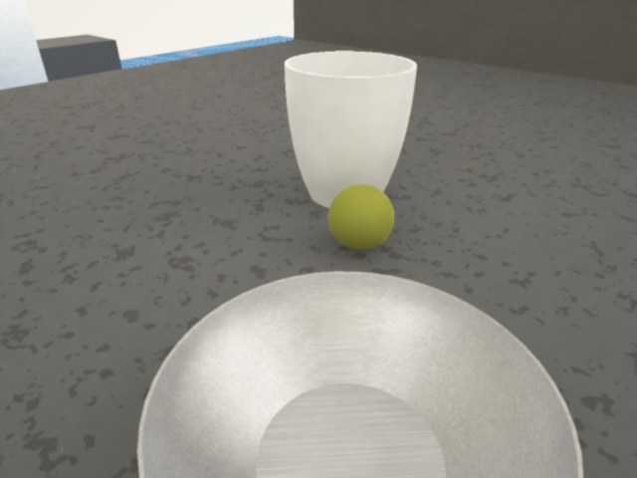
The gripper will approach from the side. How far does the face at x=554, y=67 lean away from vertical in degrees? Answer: 0 deg
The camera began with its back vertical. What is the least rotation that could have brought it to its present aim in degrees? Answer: 32 deg
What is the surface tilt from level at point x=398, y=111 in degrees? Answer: 87 deg
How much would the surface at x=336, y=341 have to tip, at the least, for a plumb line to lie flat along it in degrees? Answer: 48 deg
